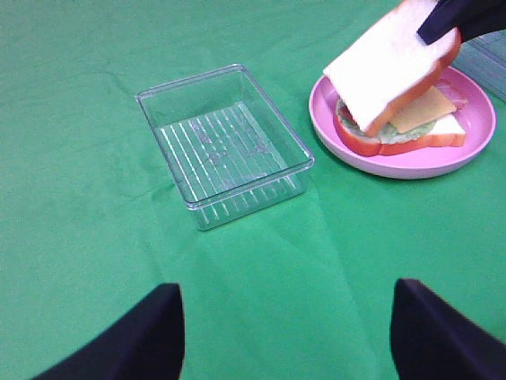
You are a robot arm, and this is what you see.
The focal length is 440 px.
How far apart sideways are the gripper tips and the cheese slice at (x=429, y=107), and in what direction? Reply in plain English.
The arm's lateral step to align the jaws with the cheese slice at (x=429, y=107) is 17.1cm right.
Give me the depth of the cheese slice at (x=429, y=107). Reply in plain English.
The cheese slice at (x=429, y=107) sits 51.2cm from the camera.
